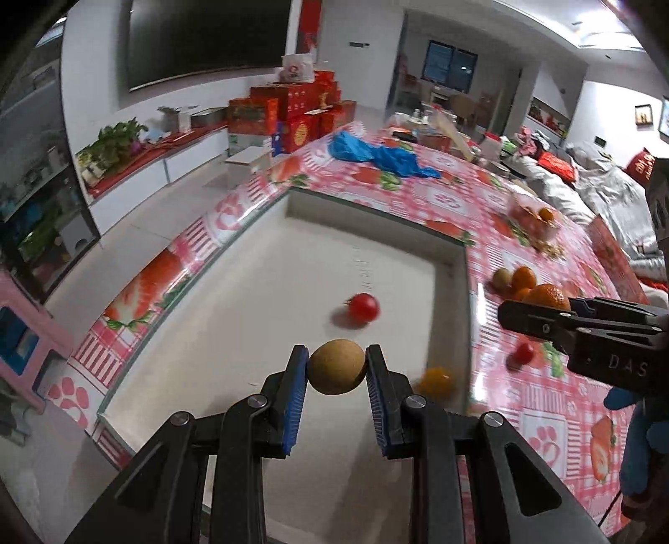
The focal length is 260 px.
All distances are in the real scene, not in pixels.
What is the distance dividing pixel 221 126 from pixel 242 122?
15.4 cm

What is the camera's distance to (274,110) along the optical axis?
4.719ft

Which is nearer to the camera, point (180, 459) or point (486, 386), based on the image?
point (180, 459)

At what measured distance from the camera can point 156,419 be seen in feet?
0.42

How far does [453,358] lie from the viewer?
18.3 cm

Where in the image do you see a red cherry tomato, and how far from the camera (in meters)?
(364, 308), 0.195 meters

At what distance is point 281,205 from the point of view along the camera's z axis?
0.27 m

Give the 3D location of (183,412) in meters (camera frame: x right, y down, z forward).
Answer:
(-0.051, 0.042, 0.067)

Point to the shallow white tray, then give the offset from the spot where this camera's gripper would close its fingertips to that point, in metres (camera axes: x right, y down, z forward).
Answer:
[268, 268], offset (-0.064, -0.052, 0.104)

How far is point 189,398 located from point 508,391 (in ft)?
0.84

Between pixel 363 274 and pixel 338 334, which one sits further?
pixel 363 274

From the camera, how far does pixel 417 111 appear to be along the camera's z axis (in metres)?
1.08

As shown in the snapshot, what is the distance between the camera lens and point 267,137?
1546 mm

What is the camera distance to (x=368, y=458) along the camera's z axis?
0.450ft

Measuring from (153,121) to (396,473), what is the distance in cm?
197.3

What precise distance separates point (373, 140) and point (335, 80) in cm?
415.7

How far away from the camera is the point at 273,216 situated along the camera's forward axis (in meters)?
0.27

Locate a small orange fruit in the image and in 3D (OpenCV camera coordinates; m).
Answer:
(437,381), at (0.069, 0.066, 0.161)

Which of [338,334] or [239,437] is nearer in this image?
[239,437]

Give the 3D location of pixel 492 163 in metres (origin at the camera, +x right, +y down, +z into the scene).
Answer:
(0.501, -0.396, 0.656)

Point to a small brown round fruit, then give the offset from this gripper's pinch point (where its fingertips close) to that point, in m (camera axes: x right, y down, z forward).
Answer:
(337,366), offset (0.000, -0.001, -0.026)
